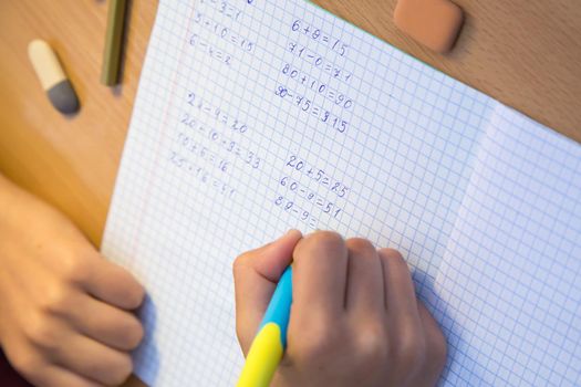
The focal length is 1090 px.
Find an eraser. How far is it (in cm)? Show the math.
Pixel: (52, 76)
Opposite edges: (33, 40), (71, 112)
Apparent span = √((71 − 33)² + (112 − 40)²) = 81 px
Real span ≈ 4.1 cm
Distance from the camera = focal length × real span / apparent span = 1090 × 4.1 / 81 = 55.2 cm
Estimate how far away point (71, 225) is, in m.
0.567
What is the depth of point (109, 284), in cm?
54.1
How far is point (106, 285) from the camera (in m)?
0.541
